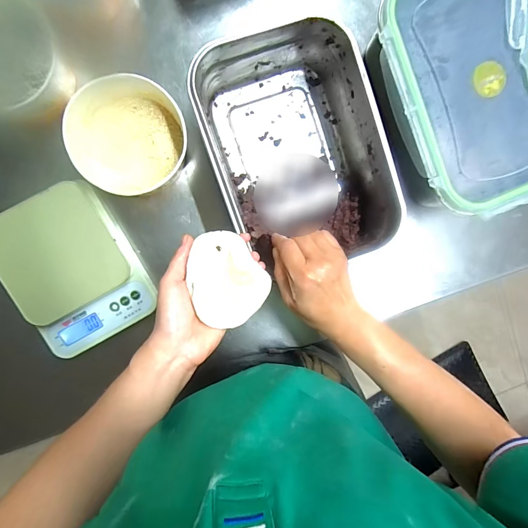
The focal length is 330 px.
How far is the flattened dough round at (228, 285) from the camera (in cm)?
34.9
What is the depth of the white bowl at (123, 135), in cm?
40.4
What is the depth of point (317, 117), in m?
0.373
